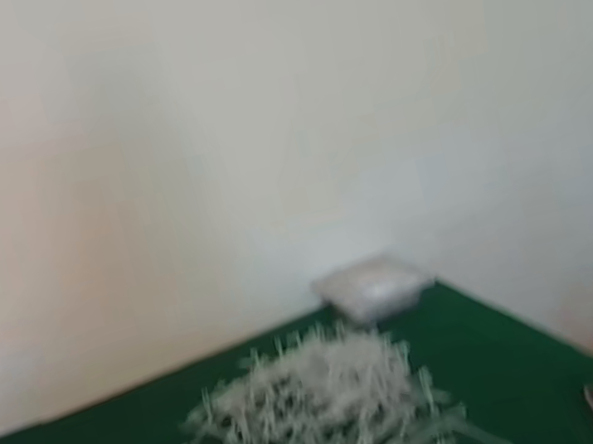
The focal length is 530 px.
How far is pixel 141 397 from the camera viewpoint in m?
0.887

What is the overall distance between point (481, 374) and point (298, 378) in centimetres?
31.3

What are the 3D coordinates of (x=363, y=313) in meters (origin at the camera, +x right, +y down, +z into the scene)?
(0.110, 0.150, 0.861)

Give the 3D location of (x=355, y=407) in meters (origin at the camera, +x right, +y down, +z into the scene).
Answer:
(0.079, 0.249, 0.705)

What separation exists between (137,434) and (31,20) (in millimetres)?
673

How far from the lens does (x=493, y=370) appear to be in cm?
84.8

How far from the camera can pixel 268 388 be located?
0.756 meters

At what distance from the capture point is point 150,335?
91.9 centimetres

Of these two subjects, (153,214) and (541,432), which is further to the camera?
(153,214)

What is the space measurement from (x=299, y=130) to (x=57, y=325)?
0.550 metres

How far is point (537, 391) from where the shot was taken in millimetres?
799

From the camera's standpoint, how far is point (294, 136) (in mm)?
1030

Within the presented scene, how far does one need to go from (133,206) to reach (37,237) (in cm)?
16.5

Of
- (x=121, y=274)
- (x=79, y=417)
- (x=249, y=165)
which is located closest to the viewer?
(x=79, y=417)

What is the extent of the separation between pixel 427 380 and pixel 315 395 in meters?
0.159

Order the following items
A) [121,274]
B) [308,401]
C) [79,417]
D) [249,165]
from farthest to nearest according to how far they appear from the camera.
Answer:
[249,165], [121,274], [79,417], [308,401]

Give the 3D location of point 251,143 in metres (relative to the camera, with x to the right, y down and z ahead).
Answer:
(-0.086, -0.150, 1.009)

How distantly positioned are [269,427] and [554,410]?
1.400 feet

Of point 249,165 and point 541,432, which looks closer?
point 541,432

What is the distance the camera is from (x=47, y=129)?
83.9 centimetres

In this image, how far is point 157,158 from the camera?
951mm

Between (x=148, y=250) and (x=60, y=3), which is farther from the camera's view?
(x=148, y=250)

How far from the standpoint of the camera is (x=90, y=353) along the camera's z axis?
855 millimetres
